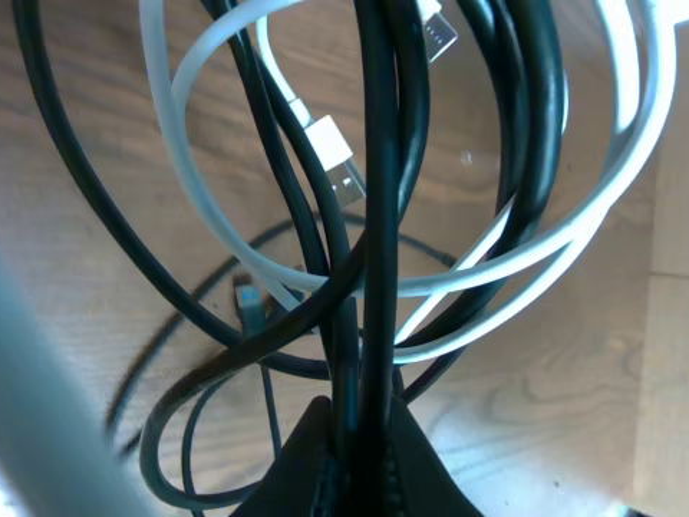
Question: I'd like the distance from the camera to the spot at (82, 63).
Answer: 223 millimetres.

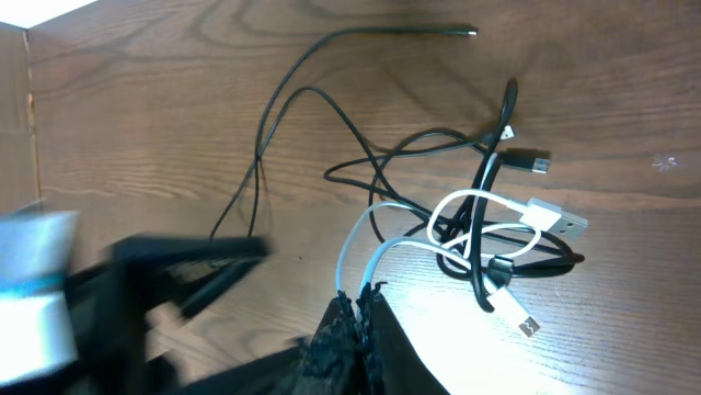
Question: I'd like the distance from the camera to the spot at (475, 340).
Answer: 377 millimetres.

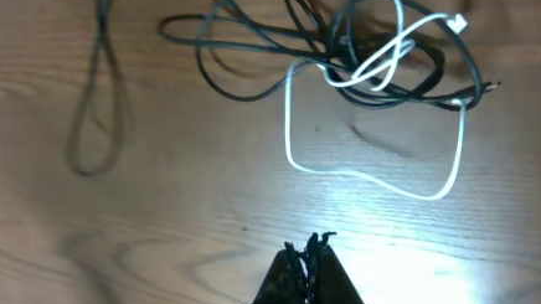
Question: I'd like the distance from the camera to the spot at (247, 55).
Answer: 386 millimetres.

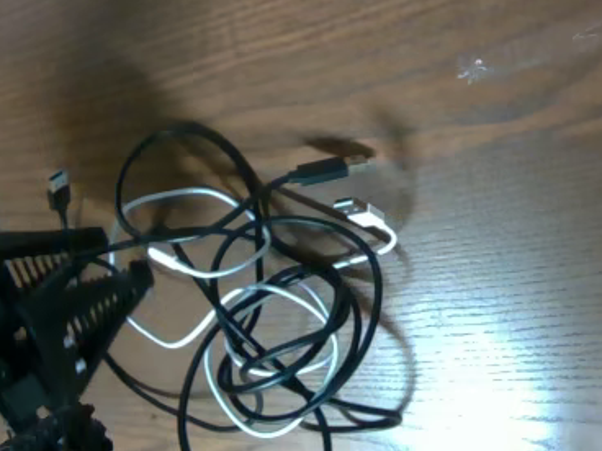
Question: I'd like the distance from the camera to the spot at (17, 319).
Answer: 268 millimetres.

